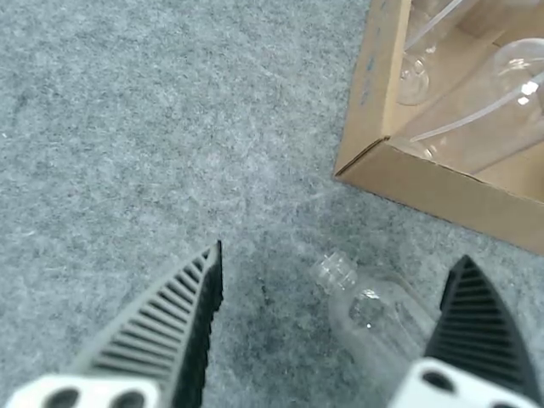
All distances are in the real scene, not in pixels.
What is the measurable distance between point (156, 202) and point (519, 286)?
0.190m

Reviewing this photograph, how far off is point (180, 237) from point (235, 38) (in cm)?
11.2

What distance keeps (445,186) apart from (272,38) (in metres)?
0.121

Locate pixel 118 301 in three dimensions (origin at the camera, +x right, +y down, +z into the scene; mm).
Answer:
(-66, 40, 163)

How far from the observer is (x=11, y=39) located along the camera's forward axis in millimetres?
184

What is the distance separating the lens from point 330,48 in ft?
0.714

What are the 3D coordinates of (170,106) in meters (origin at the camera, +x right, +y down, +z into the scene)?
(-0.051, -0.050, 0.191)

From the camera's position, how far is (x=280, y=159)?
194mm

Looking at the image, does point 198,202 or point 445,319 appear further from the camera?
point 198,202

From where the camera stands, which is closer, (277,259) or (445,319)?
(445,319)

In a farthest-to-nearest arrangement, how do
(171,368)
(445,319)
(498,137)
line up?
(498,137)
(445,319)
(171,368)

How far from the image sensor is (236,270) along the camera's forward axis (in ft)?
0.578

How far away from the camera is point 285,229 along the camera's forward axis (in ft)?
0.607

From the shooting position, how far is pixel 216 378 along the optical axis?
0.535 feet

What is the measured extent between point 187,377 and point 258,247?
10.2cm

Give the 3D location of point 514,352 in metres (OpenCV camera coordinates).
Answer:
(0.054, 0.033, 0.086)

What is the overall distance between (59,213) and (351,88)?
0.520ft

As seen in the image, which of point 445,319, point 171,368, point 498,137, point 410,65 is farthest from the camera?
point 410,65

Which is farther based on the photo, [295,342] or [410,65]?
[410,65]

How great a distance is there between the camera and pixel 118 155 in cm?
18.0

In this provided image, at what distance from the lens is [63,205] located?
16.8 centimetres

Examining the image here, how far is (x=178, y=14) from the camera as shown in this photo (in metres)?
0.205

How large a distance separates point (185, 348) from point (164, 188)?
10.9 centimetres
